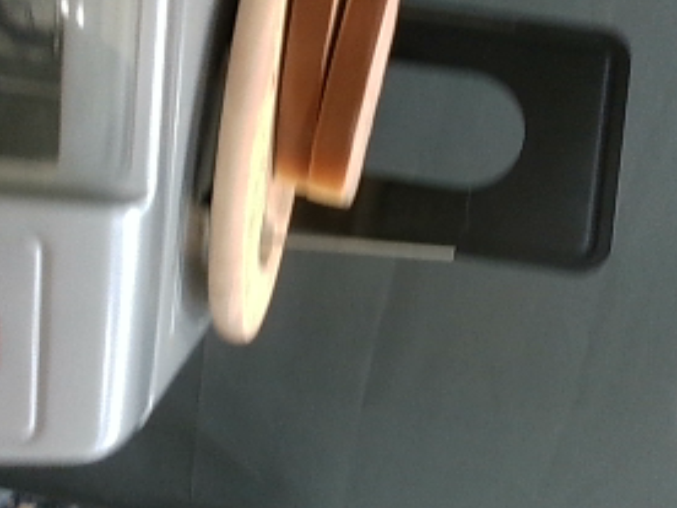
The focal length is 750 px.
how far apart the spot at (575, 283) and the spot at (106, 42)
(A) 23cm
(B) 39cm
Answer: B
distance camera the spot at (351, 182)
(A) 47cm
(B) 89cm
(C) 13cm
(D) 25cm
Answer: D
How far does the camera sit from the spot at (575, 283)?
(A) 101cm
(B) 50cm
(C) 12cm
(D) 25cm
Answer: B
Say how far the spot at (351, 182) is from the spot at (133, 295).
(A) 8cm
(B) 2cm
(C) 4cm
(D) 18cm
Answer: A
